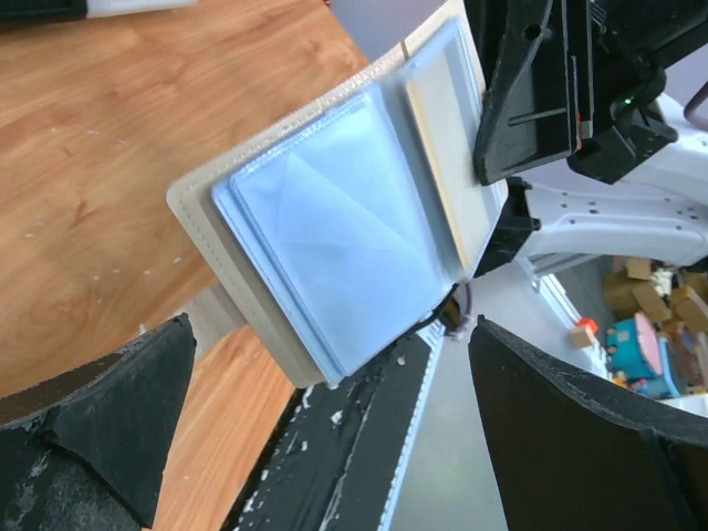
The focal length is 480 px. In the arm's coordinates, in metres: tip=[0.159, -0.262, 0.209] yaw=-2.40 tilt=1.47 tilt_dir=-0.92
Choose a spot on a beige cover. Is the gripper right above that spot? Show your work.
Beige cover: at (191, 205)
Going straight down, the gripper lands at: (108, 433)
Offset right in the picture ≈ -0.049 m, after correcting for the viewing angle (in raw pixels, the point is right of the landing spot)
Offset up in the picture ≈ 0.028 m
Picture right, in the arm's axes = (cos(yaw), sin(yaw)) = (cos(-2.40), sin(-2.40)) = (-0.737, -0.675)
Picture up, in the arm's axes = (-sin(yaw), cos(yaw)) = (0.675, -0.737)
Move = offset right × picture right + offset up × picture up = -0.049 × (-0.737, -0.675) + 0.028 × (0.675, -0.737) = (0.055, 0.012) m
Goal = tip + move = (0.159, -0.262) + (0.055, 0.012) = (0.214, -0.250) m
Distance to move = √(0.055² + 0.012²) = 0.056 m
Lined up (within 0.02 m)? 0.056 ≥ 0.02, so no
